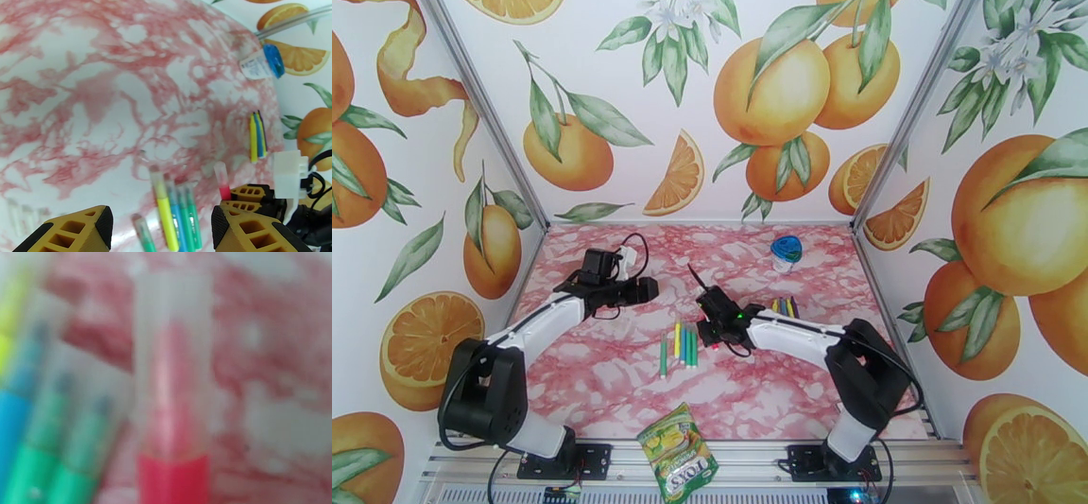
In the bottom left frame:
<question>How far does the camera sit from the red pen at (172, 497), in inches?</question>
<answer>2.9</answer>
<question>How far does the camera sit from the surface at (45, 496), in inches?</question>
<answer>4.9</answer>
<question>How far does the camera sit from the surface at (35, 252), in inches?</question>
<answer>5.4</answer>
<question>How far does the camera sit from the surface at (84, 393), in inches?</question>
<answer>5.0</answer>
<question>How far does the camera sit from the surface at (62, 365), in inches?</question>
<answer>5.1</answer>
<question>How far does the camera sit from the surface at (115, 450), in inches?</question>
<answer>5.2</answer>
